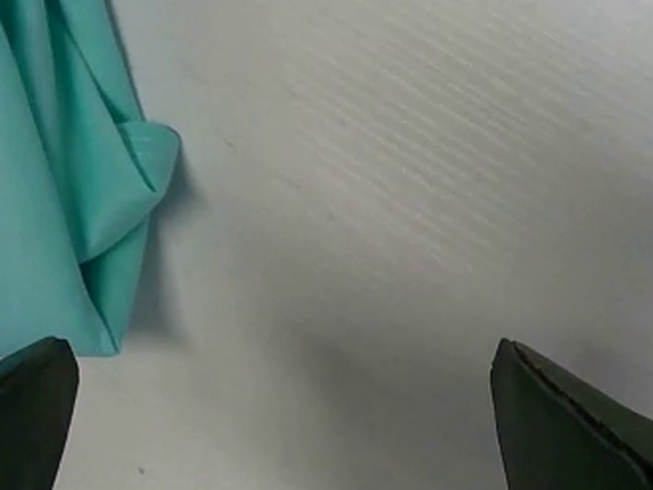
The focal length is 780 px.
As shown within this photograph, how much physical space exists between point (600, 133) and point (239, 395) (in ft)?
0.461

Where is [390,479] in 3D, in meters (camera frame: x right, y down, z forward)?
(0.020, 0.074, 0.244)

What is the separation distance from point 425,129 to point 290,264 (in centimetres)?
6.0

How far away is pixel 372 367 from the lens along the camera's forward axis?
23.7 centimetres

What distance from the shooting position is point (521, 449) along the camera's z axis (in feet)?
0.427

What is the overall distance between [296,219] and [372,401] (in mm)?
61

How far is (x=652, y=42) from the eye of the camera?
186 mm

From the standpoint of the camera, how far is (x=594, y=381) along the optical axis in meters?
0.211

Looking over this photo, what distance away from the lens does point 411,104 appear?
0.213 m

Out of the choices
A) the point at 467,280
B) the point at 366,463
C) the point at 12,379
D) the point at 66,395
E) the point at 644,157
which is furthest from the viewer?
the point at 366,463

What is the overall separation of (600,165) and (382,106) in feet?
0.196

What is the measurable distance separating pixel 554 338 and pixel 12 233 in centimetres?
15.8

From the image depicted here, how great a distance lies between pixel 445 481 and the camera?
0.775ft

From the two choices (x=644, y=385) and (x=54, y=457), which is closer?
(x=54, y=457)

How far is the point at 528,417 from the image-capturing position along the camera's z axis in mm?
126

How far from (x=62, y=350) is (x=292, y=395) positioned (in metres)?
0.118

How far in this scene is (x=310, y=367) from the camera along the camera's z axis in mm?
246

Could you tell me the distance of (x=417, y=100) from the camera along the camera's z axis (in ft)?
0.695

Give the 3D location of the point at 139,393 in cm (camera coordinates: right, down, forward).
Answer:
(-6.7, 5.4, 27.7)

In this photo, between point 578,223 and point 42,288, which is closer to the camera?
point 578,223

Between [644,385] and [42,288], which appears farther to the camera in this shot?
[42,288]

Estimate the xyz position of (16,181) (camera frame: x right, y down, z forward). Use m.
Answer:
(-0.090, -0.018, 0.224)

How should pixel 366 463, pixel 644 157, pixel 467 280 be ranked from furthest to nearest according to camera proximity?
1. pixel 366 463
2. pixel 467 280
3. pixel 644 157
